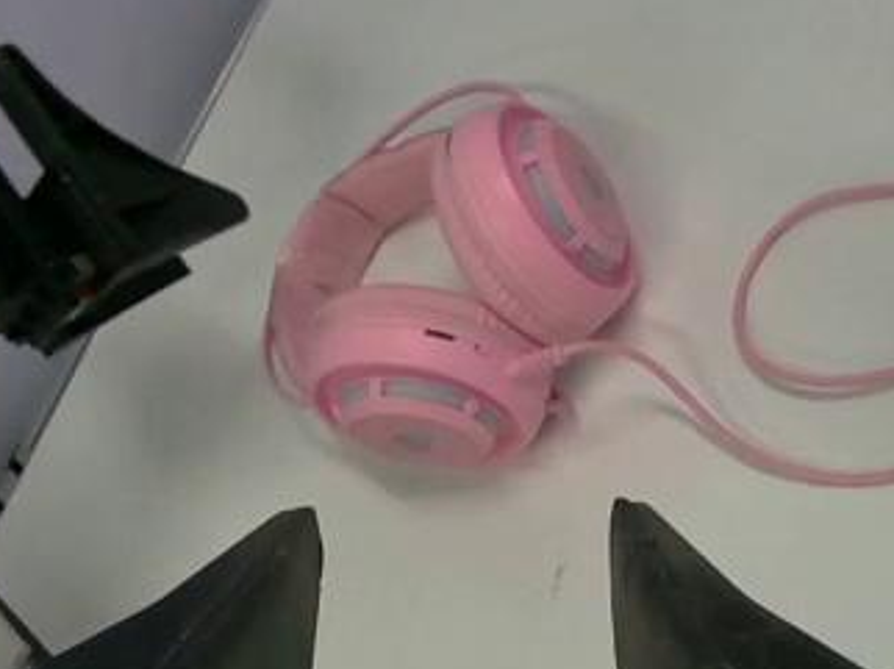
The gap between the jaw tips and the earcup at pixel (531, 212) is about 27.9 centimetres.
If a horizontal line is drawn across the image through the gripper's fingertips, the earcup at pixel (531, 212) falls above it.
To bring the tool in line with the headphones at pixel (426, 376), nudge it left.
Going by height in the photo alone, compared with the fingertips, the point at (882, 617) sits lower.
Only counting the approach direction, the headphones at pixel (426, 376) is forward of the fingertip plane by 19.3 centimetres.
